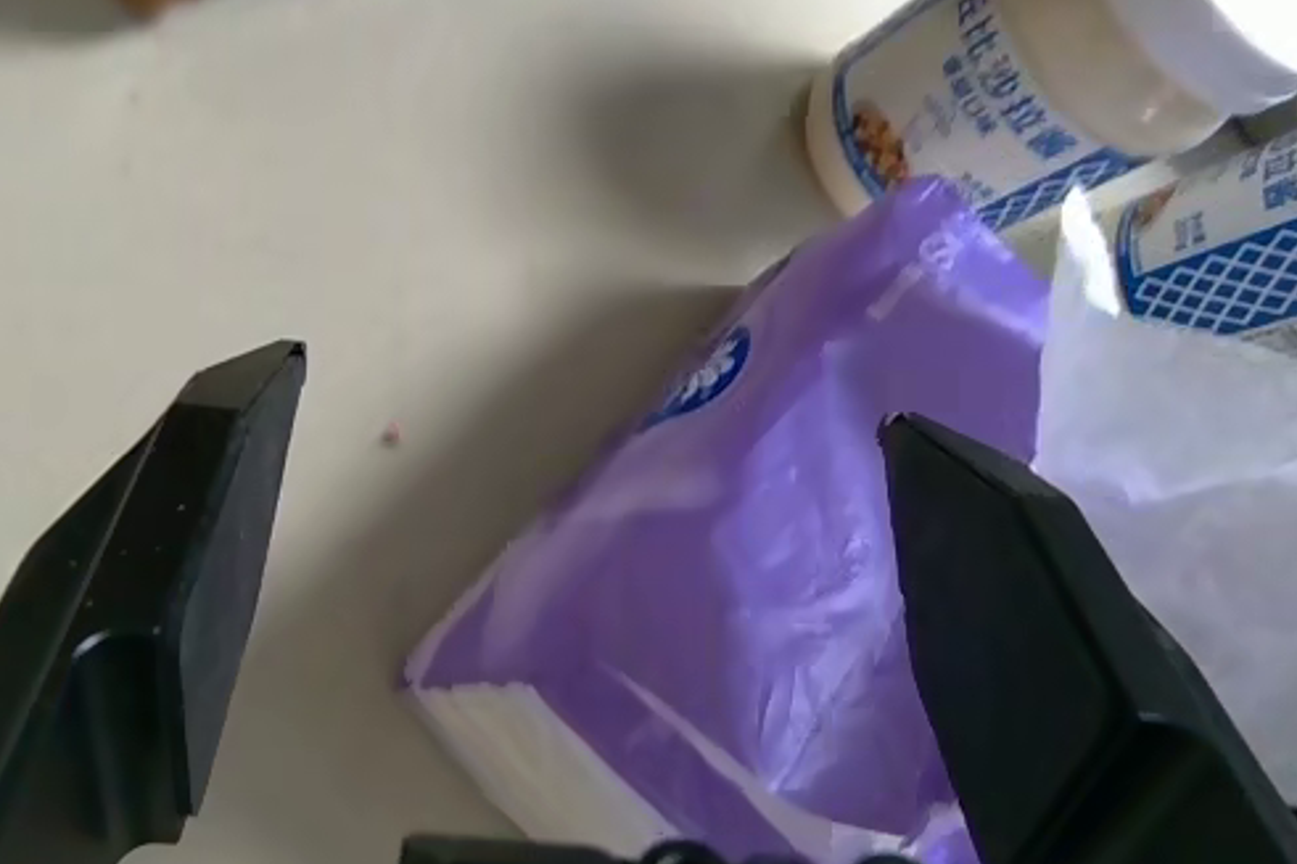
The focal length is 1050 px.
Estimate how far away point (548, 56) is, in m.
0.218
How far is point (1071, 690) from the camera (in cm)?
7.5
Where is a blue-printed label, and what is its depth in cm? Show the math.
Pixel: (933, 96)
Opposite edges: (897, 13), (1028, 215)
Size in the image = √((1028 − 897)² + (215 − 13)²) = 241 px
Physical size ≈ 5.0 cm
Depth = focal length × physical size / size in the image = 1050 × 5.0 / 241 = 21.8 cm
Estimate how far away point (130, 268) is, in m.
0.170
